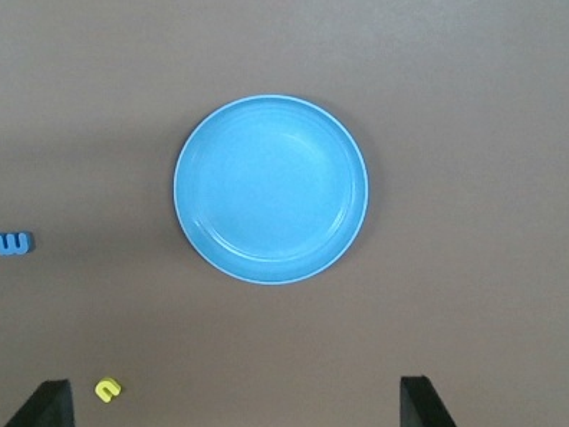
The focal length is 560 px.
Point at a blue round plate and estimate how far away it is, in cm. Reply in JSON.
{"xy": [269, 189], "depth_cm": 58.4}
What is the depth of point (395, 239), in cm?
59.5
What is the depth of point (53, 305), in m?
0.626
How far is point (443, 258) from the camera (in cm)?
59.7
